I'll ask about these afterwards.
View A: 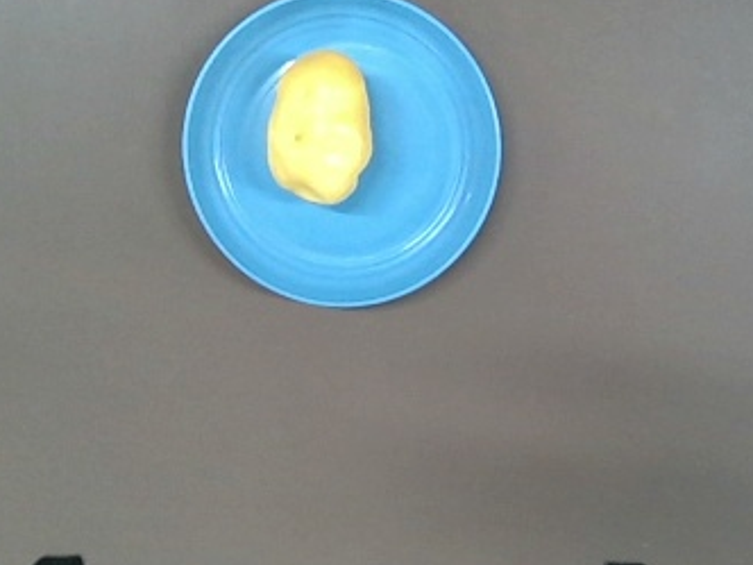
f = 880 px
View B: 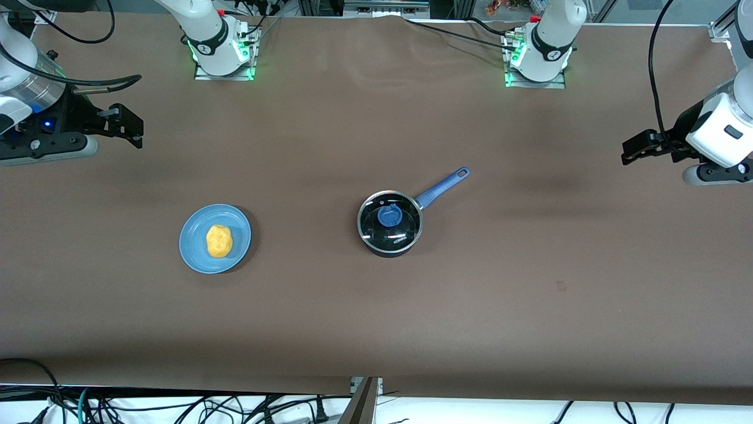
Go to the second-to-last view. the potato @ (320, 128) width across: 60 millimeters
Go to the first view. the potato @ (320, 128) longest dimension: 90 millimeters
